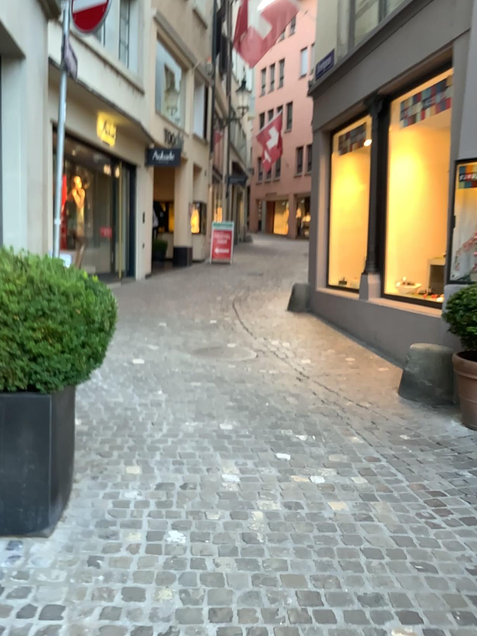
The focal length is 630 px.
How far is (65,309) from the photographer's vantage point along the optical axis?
246cm

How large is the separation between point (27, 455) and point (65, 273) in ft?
2.51

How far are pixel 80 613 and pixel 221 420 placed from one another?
2.16 m

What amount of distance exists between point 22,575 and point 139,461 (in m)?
1.16

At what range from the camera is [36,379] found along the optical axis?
2429 millimetres

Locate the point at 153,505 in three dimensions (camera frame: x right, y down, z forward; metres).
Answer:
(-0.39, 0.86, 2.88)

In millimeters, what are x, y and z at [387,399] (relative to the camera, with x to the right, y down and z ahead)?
(1142, 625, 4833)

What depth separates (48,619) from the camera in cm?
203

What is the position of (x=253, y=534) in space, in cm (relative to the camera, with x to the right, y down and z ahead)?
(6, 91, 266)

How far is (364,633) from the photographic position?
2.06 metres

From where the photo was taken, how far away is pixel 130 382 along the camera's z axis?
4.87 metres

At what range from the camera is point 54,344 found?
2.44 meters

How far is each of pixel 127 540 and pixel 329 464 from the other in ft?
4.50

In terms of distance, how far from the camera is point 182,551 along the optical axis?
2.49 meters

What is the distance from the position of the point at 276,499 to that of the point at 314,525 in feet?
0.95

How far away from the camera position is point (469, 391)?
4253mm

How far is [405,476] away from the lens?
344 centimetres
